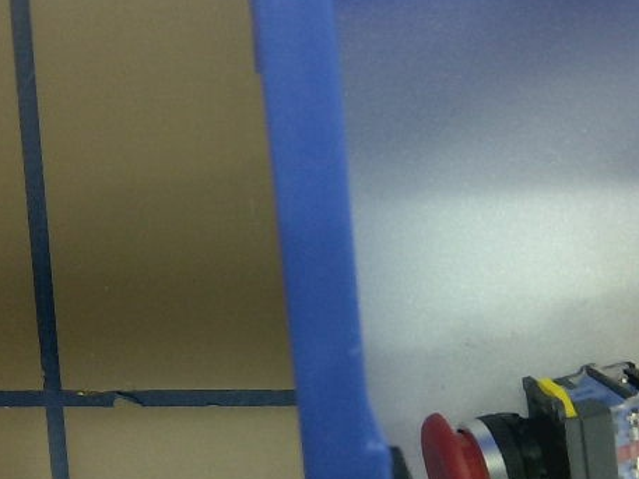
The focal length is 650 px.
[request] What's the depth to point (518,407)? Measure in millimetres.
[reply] 328 mm
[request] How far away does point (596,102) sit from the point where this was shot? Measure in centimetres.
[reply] 30.8 cm
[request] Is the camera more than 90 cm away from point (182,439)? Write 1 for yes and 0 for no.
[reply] 0
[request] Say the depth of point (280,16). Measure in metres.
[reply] 0.101 m
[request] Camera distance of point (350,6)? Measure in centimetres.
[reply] 29.5 cm
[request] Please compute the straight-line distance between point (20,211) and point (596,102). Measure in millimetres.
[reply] 299 mm
